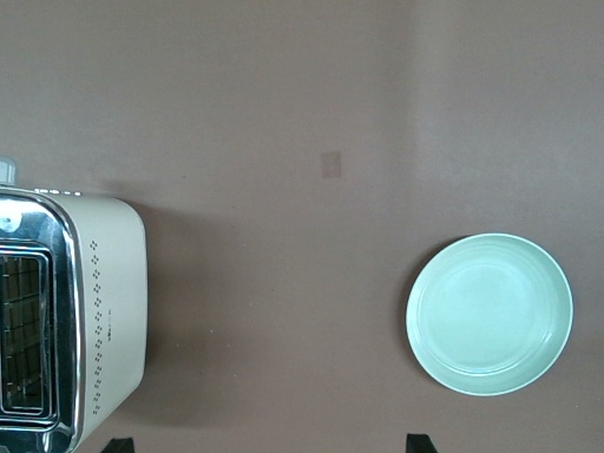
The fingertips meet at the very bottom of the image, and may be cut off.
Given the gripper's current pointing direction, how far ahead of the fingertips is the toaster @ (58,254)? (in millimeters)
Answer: 221
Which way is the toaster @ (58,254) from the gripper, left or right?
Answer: left
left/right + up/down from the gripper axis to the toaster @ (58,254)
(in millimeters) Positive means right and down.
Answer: [-194, -60]
